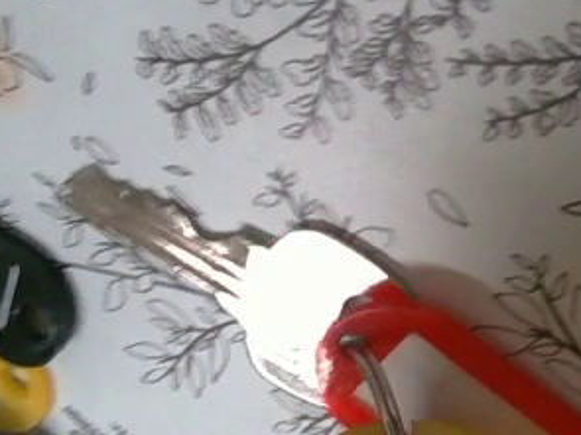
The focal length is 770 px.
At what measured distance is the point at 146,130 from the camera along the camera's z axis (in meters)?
0.10

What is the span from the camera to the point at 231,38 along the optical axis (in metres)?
0.09

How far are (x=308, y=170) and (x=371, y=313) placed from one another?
0.02 metres

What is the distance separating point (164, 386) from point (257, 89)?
55 mm

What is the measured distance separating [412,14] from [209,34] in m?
0.03

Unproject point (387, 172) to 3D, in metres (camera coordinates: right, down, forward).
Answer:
(0.011, -0.005, 0.089)

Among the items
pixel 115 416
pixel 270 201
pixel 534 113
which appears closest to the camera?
pixel 534 113

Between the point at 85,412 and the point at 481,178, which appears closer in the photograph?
the point at 481,178

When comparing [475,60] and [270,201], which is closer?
[475,60]

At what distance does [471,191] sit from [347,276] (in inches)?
0.84

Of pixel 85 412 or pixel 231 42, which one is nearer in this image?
pixel 231 42

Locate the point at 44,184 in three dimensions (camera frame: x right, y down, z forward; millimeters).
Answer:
(-36, -5, 119)

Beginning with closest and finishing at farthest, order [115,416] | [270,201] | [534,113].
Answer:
[534,113]
[270,201]
[115,416]

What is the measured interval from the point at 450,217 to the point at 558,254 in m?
0.01

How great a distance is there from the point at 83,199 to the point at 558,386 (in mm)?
71

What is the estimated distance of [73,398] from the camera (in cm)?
13.8

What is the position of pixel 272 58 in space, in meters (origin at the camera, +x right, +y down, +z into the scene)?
(-0.002, -0.019, 0.090)

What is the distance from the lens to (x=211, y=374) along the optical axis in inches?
4.68

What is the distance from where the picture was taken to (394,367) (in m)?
0.10

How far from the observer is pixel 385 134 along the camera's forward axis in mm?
87

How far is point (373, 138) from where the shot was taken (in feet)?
0.29

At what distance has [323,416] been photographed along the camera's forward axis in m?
0.11

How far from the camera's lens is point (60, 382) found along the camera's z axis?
13.8cm
